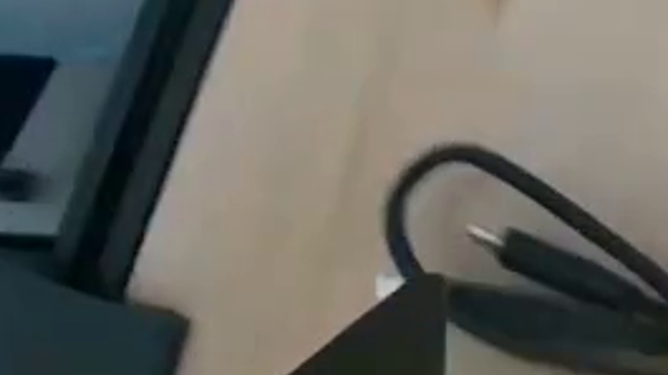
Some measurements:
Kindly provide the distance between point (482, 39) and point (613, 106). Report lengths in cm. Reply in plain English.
The distance of point (482, 39) from point (613, 106) is about 2.8 centimetres.
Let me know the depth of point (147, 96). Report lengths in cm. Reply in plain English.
The distance from the camera to point (147, 96) is 18.1 centimetres.
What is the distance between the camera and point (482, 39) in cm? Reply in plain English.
The estimated depth of point (482, 39) from the camera is 15.2 centimetres.
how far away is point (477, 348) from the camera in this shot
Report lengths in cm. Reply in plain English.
Point (477, 348) sits 14.7 centimetres from the camera.
